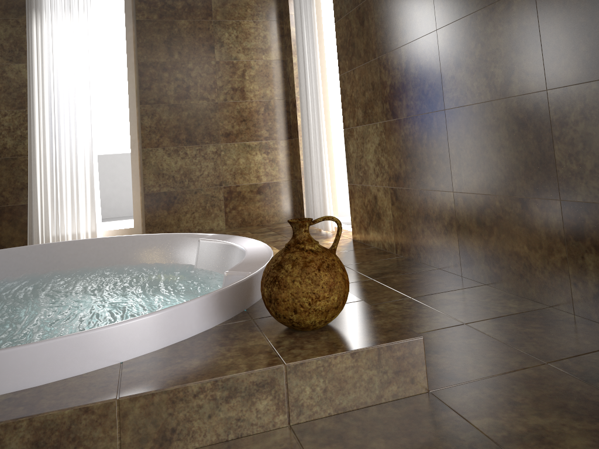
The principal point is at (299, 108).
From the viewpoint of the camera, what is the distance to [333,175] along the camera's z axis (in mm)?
4247

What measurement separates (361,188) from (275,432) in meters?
2.10

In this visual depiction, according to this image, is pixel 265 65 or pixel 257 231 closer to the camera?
pixel 257 231

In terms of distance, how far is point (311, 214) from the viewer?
3839 mm

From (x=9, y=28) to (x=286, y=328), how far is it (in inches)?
142

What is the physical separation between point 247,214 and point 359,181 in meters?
1.48

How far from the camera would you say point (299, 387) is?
42.2 inches

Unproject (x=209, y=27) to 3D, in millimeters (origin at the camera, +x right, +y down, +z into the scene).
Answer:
(-779, -700, 4360)

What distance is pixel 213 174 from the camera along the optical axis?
4232 mm

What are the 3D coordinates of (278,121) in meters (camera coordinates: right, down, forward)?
(-0.18, 0.11, 4.45)

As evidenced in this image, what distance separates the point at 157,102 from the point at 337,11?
1746 millimetres

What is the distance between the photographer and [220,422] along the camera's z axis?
102cm

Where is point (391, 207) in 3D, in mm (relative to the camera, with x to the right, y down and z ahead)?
(495, 538, 2732)

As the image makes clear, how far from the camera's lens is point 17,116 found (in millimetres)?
3845

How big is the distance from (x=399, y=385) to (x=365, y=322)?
18 cm

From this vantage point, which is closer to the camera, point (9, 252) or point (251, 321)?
point (251, 321)

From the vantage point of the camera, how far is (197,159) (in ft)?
13.8

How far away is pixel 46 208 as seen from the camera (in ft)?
12.4

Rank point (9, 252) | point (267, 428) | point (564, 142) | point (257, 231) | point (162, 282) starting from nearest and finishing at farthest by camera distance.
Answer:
point (267, 428), point (564, 142), point (162, 282), point (9, 252), point (257, 231)

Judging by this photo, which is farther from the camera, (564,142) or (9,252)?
(9,252)

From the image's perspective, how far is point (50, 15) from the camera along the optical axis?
3.99m

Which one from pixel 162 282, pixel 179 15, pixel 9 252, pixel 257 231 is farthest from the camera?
pixel 179 15

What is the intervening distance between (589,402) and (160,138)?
3557mm
